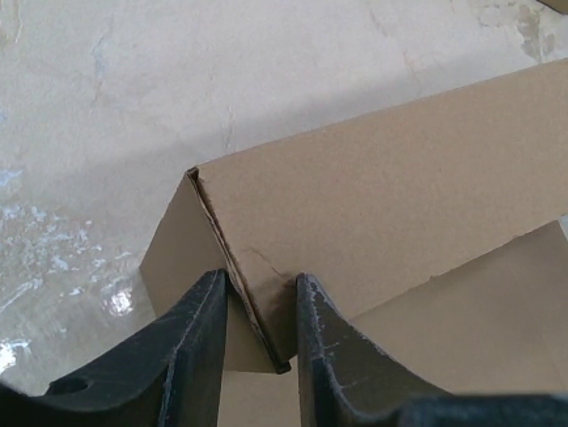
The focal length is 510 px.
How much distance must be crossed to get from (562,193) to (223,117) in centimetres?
22.3

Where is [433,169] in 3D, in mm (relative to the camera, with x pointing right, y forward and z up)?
(51, 172, 15)

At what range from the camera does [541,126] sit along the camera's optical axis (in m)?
0.192

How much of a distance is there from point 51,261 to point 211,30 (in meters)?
0.190

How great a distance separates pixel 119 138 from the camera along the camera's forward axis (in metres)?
0.320

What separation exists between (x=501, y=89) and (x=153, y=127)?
0.713 feet

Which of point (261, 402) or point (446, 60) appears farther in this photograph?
point (446, 60)

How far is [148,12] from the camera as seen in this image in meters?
0.349

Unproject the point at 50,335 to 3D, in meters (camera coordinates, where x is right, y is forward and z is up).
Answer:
(-0.128, 0.280, -0.067)

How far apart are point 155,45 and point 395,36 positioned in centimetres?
19.6

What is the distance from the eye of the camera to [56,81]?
1.038 ft

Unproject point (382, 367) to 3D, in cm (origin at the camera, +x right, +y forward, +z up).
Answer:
(1.6, 8.2, -2.4)

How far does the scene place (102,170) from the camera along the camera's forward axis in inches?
12.28

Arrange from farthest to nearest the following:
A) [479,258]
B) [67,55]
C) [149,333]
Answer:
[479,258]
[67,55]
[149,333]

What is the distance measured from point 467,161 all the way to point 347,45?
9.73 inches

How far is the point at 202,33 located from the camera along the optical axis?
0.358 meters

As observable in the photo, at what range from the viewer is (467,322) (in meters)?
0.364

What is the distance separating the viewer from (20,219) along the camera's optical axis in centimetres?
29.0

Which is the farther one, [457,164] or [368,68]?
[368,68]

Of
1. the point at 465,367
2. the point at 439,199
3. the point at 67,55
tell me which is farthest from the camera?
the point at 465,367

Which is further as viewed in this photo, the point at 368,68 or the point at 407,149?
the point at 368,68

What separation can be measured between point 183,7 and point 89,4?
63 mm

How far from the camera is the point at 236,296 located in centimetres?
14.6
